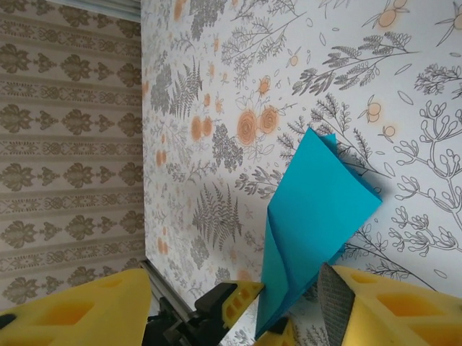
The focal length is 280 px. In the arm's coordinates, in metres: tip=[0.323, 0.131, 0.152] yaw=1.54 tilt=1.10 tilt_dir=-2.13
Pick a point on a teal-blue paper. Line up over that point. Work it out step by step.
Teal-blue paper: pixel (321, 202)
Where the gripper would land: (439, 232)
Offset right in the picture ≈ -0.079 m
Offset up in the picture ≈ 0.014 m
Picture right, in the arm's axes = (cos(yaw), sin(yaw)) = (cos(1.54), sin(1.54)) = (0.031, 1.000)
Picture up, in the arm's axes = (-sin(yaw), cos(yaw)) = (-1.000, 0.031)
Move = offset right · picture right + offset up · picture up = -0.079 · (0.031, 1.000) + 0.014 · (-1.000, 0.031) = (-0.016, -0.079) m
Target = tip + move = (0.323, 0.131) + (-0.016, -0.079) = (0.307, 0.052) m
Length of the move = √((-0.016)² + (-0.079)²) = 0.081 m
Lined up before the move (within 0.02 m)? 0.081 ≥ 0.02, so no
